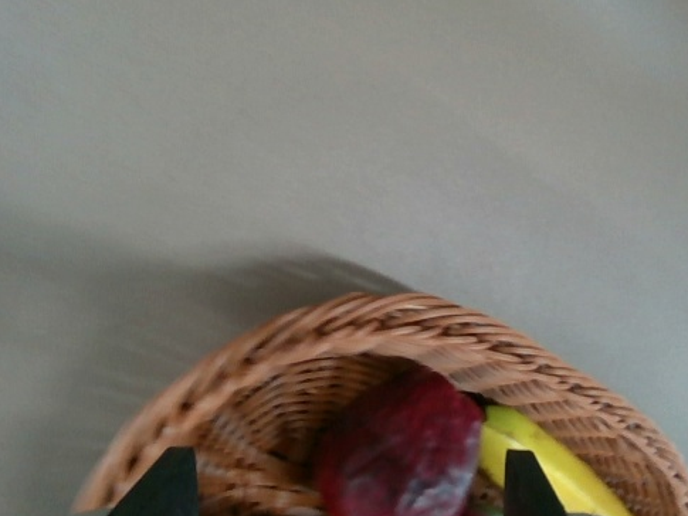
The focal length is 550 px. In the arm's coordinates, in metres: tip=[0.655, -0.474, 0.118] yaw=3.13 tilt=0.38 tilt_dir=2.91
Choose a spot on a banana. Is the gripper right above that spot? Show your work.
Banana: pixel (508, 431)
Spot straight below the gripper: (280, 369)
Gap right in the image ≈ 0.109 m
Gap up in the image ≈ -0.039 m
Image right, in the arm's axes = (cos(yaw), sin(yaw)) = (cos(3.13), sin(3.13)) = (-1.000, 0.012)
Image up, in the arm's axes = (-sin(yaw), cos(yaw)) = (-0.012, -1.000)
Move = gap right * image right + gap up * image up = 0.109 * (-1.000, 0.012) + (-0.039) * (-0.012, -1.000) = (-0.109, 0.040) m
Target = tip + move = (0.655, -0.474) + (-0.109, 0.040) = (0.546, -0.434) m
Length of the move = sqrt((-0.109)^2 + 0.040^2) = 0.116 m
Lined up (within 0.02 m)? 0.116 >= 0.02, so no
